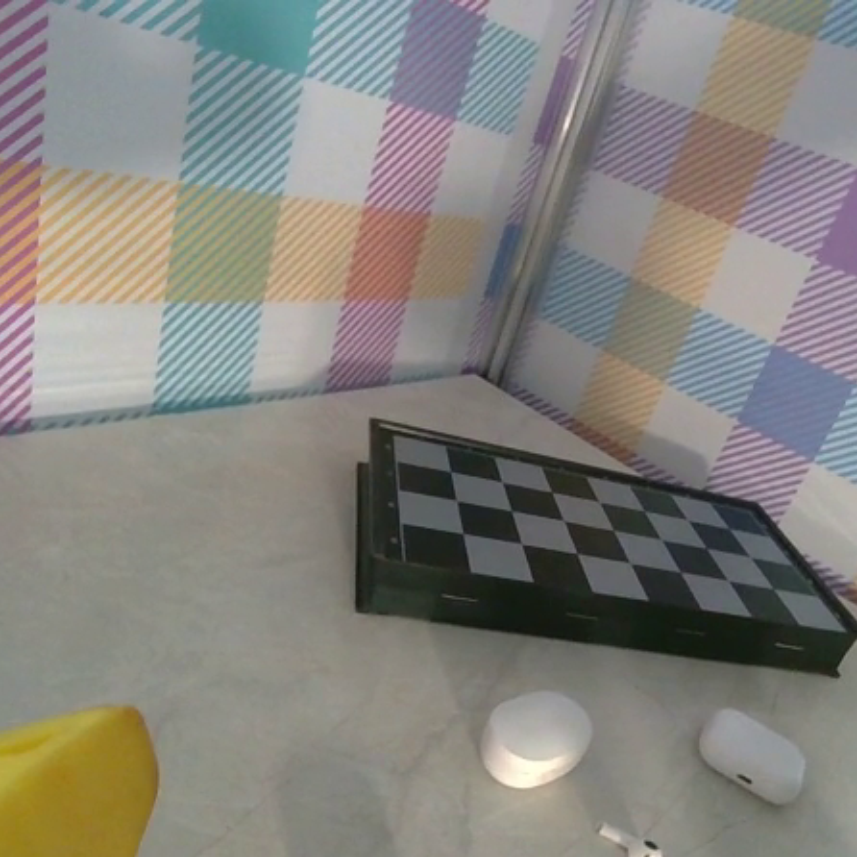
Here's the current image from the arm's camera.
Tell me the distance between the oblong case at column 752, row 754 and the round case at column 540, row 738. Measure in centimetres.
roughly 13.2cm

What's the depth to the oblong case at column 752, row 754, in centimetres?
Looks like 41.7cm.

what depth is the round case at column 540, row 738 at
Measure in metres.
The round case at column 540, row 738 sits about 0.366m away.

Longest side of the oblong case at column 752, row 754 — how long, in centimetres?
5.9cm, roughly.

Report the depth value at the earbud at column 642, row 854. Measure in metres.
Depth: 0.343m.

